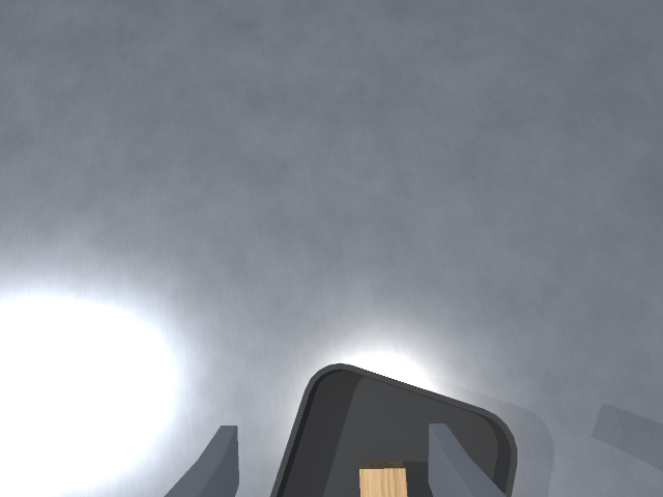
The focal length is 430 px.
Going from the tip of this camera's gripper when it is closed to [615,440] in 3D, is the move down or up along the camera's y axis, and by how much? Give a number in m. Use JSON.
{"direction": "down", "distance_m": 0.073}

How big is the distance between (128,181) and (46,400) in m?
0.217

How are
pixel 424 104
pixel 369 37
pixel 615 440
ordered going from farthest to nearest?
pixel 369 37 → pixel 424 104 → pixel 615 440

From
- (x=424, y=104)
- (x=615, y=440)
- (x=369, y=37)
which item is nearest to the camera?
(x=615, y=440)

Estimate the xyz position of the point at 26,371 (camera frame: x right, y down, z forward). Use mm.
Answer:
(-277, 111, 387)

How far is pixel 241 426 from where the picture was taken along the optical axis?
354 mm

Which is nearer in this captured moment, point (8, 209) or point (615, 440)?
point (615, 440)

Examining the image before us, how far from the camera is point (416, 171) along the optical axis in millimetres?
411

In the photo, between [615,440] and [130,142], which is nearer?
[615,440]

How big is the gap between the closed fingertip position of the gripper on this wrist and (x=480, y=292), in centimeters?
25.5

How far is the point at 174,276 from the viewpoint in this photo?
0.402m

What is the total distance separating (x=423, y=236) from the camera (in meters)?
0.390

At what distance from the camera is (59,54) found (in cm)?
50.4

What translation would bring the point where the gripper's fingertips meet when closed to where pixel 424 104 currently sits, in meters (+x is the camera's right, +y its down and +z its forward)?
(0.093, -0.220, 0.282)

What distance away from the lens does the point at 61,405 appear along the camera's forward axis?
37.4 centimetres

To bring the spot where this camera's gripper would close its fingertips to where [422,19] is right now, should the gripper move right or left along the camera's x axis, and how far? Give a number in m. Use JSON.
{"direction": "right", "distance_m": 0.099}

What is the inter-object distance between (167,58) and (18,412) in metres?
0.388

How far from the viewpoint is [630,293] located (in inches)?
14.04

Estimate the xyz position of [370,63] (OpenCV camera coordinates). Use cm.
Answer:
(4.1, -19.7, 45.6)

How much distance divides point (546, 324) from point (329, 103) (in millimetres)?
295

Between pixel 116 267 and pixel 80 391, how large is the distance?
0.375 ft

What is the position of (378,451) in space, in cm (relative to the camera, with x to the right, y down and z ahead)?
(3.7, 16.0, 33.5)

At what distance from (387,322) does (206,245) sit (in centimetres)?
18.5

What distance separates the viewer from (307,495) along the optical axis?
13.02 inches

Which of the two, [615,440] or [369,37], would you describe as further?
[369,37]

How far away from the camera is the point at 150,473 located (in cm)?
35.0

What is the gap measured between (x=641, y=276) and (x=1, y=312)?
580 millimetres
